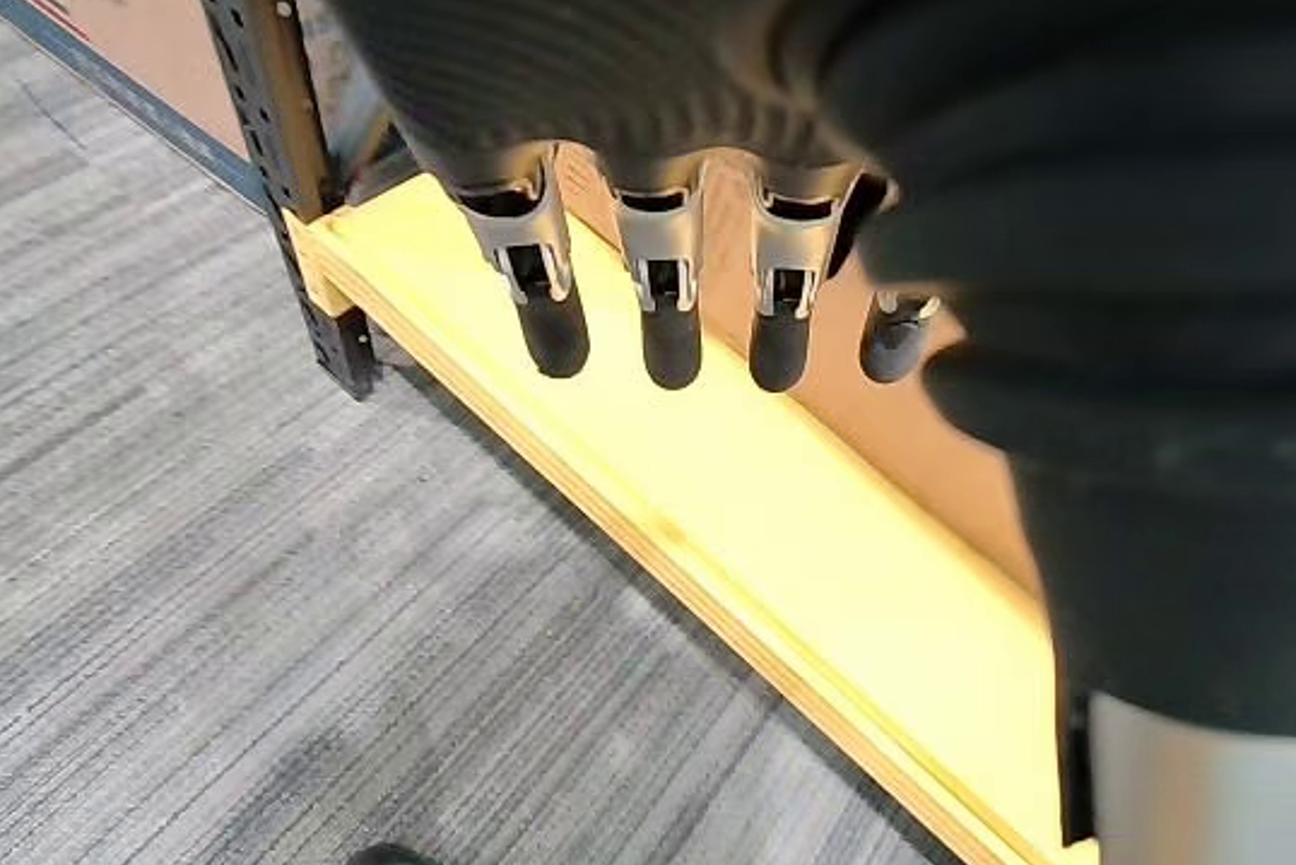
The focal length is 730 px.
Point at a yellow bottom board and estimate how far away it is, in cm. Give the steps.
Pixel: (851, 598)
Edge pixels: (686, 604), (832, 437)
Apparent size = sqrt((832 - 686)**2 + (604 - 437)**2) = 222 px
Real size ~ 15.4 cm
Depth = focal length * real size / apparent size = 730 * 15.4 / 222 = 50.6 cm
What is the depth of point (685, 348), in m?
0.195
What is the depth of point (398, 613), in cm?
57.5
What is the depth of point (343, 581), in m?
0.572
